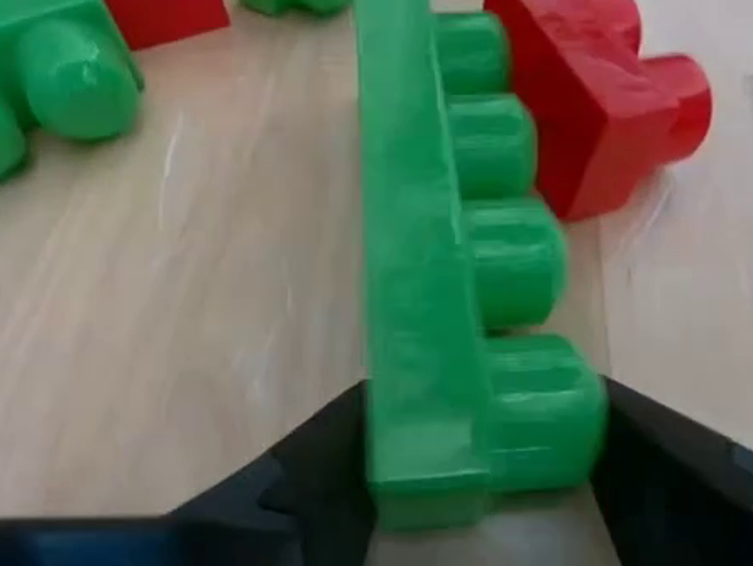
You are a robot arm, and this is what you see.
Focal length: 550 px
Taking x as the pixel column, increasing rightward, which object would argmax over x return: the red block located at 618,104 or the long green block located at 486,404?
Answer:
The red block.
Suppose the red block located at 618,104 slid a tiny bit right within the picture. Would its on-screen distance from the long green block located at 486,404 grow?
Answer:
Yes.
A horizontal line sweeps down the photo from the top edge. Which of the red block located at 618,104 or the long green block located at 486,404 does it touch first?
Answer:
The red block.
